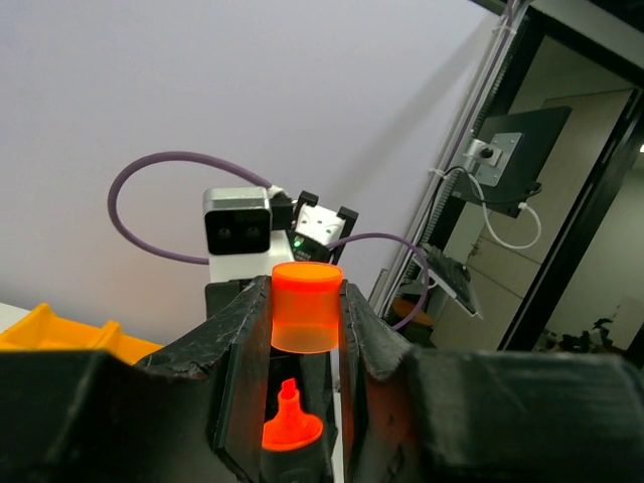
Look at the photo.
(1) Along the viewing direction, how far away is point (x=174, y=177)?
Solution: 0.78 metres.
(2) Is the distance from the camera to point (x=326, y=335) smaller than the distance from the camera to point (x=594, y=302)?
Solution: Yes.
(3) What distance is point (x=575, y=206) from the camera at?
Solution: 3.03 metres.
(4) What distance is point (x=280, y=324) from the camera at?
Solution: 0.14 metres.
